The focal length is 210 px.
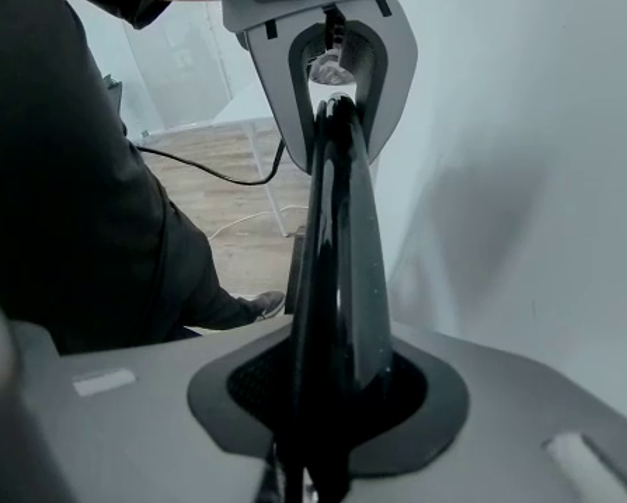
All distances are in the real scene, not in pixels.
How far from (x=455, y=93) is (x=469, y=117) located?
49mm

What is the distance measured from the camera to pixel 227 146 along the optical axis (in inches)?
77.41

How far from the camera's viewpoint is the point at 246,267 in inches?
49.70

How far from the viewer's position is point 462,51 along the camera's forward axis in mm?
146

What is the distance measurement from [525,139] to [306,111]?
177 millimetres

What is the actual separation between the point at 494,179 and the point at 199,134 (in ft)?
9.625

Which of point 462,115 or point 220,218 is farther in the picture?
point 220,218

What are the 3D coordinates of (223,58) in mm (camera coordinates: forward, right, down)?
(1617, -1031, -1991)

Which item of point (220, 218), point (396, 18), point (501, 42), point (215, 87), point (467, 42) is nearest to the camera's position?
point (396, 18)

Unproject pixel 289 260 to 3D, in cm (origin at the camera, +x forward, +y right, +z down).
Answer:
(125.5, -14.0, 5.4)

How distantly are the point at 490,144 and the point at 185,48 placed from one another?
2.922 meters

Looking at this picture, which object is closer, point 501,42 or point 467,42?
point 501,42

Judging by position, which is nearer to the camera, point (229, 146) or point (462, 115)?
point (462, 115)

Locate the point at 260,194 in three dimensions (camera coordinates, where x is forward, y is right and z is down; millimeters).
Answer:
(1557, -411, -422)

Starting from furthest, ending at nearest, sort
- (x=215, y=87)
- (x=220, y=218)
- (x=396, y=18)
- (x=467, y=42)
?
(x=215, y=87) > (x=220, y=218) > (x=467, y=42) > (x=396, y=18)

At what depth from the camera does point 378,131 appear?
10.5 cm

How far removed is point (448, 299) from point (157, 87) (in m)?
3.394

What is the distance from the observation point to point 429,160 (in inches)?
12.19

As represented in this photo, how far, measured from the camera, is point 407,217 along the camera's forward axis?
470mm

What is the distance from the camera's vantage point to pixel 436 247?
0.323 metres

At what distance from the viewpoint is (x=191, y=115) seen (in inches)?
87.50

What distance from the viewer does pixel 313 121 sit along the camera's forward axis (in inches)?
4.35

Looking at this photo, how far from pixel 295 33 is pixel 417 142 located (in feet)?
1.182
